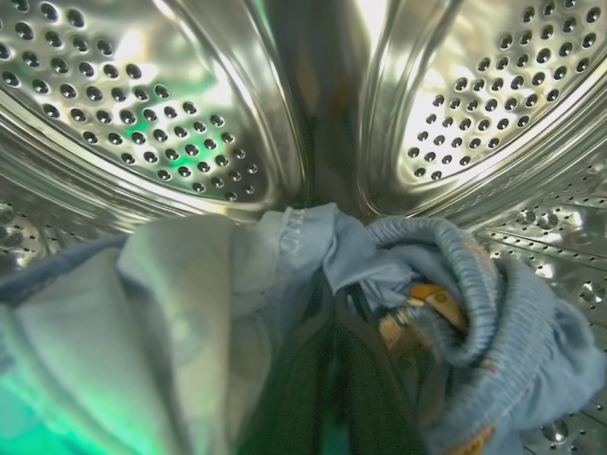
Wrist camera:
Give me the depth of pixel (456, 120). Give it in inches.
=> About 9.0 inches.
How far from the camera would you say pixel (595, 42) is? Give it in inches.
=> About 7.0 inches.
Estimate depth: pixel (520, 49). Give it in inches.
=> About 7.6 inches.
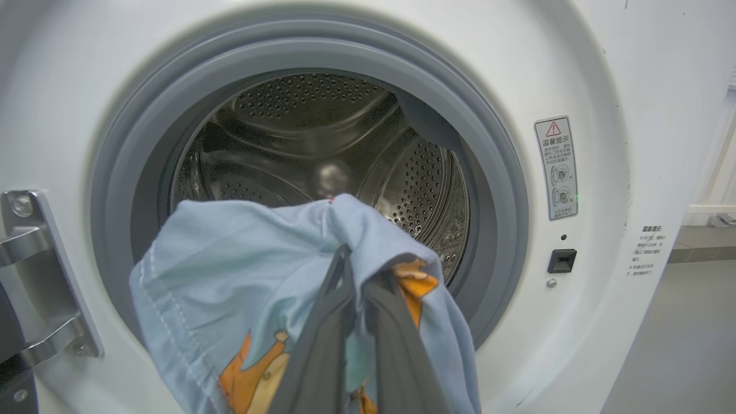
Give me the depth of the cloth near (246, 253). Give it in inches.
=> About 3.6 inches.
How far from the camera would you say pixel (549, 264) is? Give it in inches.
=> About 9.2 inches.
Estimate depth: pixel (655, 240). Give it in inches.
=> About 8.5 inches.
